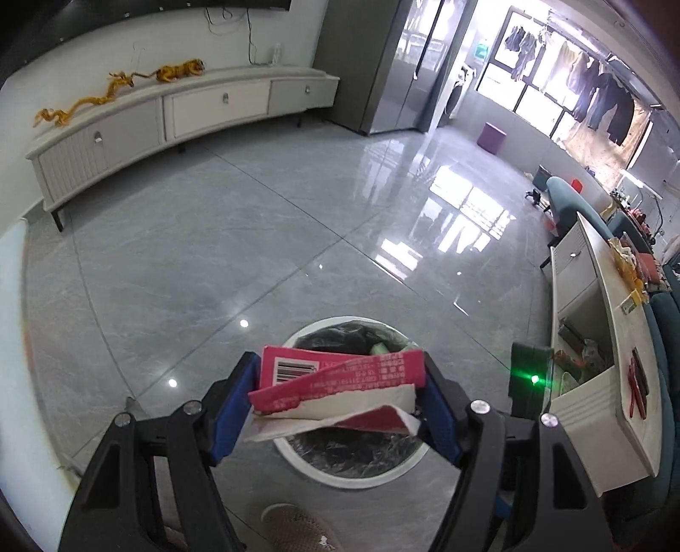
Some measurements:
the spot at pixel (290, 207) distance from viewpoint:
0.937 m
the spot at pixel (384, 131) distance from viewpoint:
1.798 m
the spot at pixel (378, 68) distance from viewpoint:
1.199 m
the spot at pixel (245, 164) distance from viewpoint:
1.061 m
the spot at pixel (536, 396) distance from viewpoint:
0.124 m
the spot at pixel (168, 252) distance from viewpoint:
0.689 m
